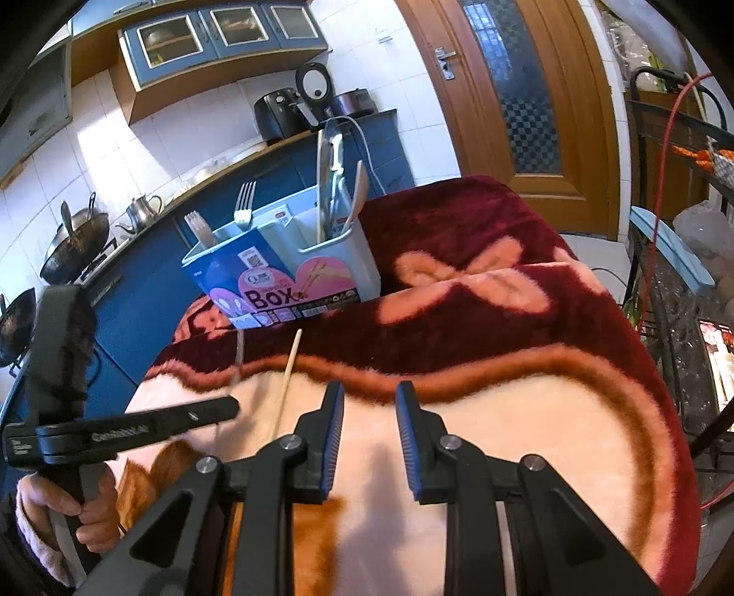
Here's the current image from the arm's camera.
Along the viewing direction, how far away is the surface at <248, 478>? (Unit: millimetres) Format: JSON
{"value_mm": 68}

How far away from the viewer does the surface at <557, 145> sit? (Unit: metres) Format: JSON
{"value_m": 0.889}

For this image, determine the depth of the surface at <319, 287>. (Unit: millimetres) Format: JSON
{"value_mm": 257}

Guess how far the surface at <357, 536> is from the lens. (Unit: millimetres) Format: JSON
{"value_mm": 112}

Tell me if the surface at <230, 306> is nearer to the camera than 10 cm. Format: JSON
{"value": false}

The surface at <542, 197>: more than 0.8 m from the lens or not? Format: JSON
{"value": true}

